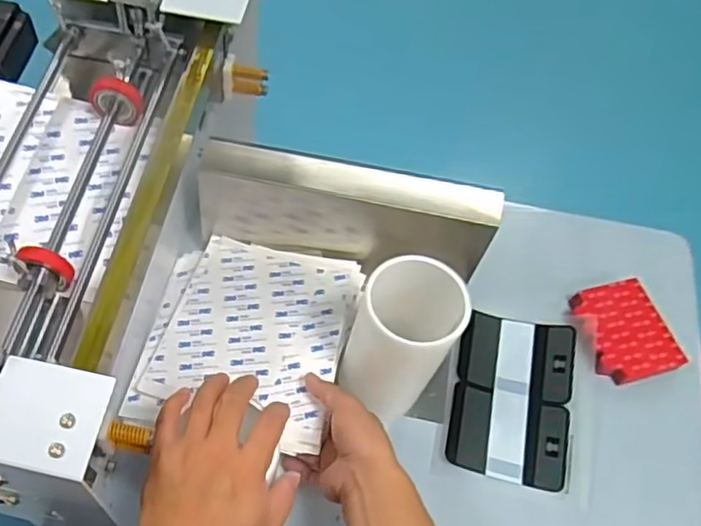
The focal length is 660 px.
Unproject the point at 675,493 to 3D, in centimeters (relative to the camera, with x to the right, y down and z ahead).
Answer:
(31.6, 23.1, 68.5)

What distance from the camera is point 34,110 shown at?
58.8 cm

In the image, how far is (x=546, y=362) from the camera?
2.458 feet

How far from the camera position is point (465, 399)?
0.71 m

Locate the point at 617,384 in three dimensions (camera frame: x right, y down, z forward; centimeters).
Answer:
(28.0, 13.3, 74.4)

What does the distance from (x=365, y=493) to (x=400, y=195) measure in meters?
0.30

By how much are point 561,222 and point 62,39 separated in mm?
598

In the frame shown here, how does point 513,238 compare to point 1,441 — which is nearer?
point 1,441

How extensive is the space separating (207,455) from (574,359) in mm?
454

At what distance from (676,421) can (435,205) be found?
0.34m

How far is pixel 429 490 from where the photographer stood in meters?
0.66

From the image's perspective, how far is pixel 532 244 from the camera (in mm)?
834

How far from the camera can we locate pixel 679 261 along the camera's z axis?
0.83m

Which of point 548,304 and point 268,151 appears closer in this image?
point 268,151

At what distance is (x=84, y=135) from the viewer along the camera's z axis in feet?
2.01

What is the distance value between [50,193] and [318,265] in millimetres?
288

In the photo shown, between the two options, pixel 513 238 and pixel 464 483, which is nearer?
pixel 464 483

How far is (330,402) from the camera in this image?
589mm

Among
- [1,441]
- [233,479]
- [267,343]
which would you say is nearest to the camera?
[1,441]

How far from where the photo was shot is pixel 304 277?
0.71 metres

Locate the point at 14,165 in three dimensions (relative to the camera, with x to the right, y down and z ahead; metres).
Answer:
(-0.308, -0.091, 0.577)

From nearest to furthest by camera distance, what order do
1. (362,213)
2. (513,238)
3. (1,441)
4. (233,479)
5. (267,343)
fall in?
(1,441) < (233,479) < (267,343) < (362,213) < (513,238)

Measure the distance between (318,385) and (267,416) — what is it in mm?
134
